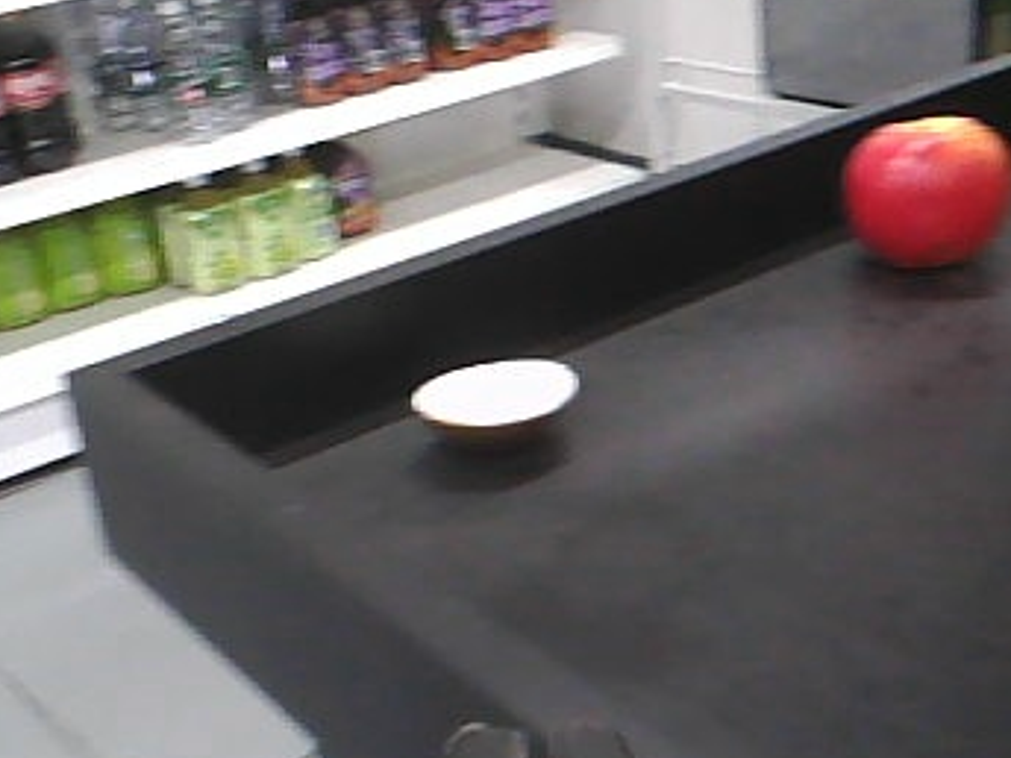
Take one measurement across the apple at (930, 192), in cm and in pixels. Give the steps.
True size ≈ 8.7 cm
Endpoints: (930, 118), (930, 265)
Size in the image = 265 − 118 = 147 px
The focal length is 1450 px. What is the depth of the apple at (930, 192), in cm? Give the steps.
Depth = focal length × true size / size in the image = 1450 × 8.7 / 147 = 85.8 cm
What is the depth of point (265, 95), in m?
2.634
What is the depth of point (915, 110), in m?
0.987
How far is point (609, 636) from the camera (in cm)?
58.2
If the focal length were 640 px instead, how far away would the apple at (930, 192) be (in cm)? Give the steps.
Depth = focal length × true size / size in the image = 640 × 8.7 / 147 = 37.9 cm
